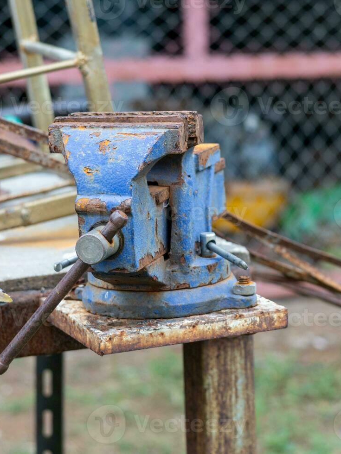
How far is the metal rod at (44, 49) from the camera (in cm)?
266.5
